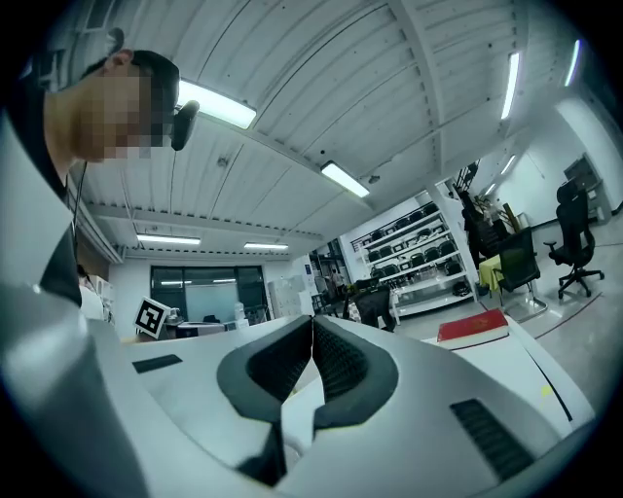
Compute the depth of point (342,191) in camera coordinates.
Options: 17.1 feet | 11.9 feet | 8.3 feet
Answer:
8.3 feet
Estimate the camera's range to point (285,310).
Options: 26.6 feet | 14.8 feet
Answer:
14.8 feet
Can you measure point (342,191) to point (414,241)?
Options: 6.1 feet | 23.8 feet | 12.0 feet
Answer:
6.1 feet
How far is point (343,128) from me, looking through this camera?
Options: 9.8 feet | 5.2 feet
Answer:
5.2 feet
